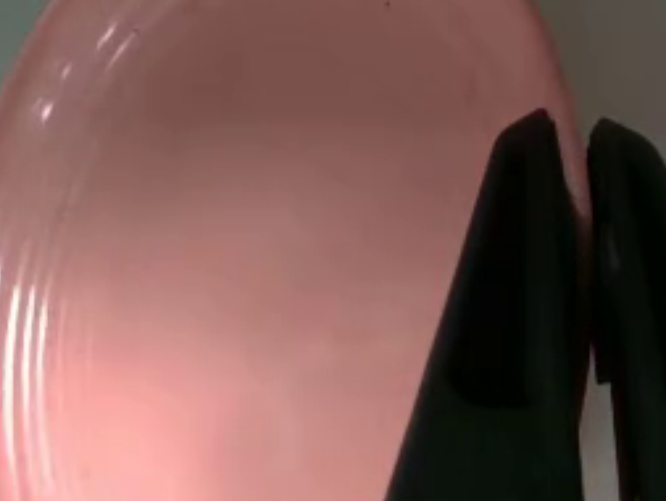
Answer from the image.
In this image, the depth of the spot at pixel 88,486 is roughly 18.9 centimeters.
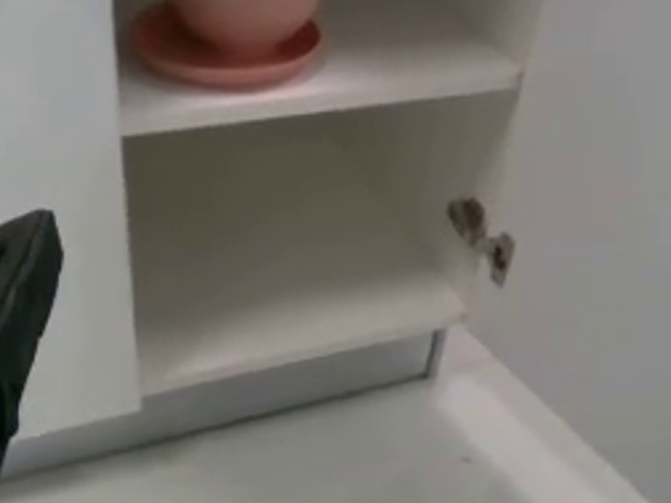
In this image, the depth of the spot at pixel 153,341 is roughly 87.4 centimeters.
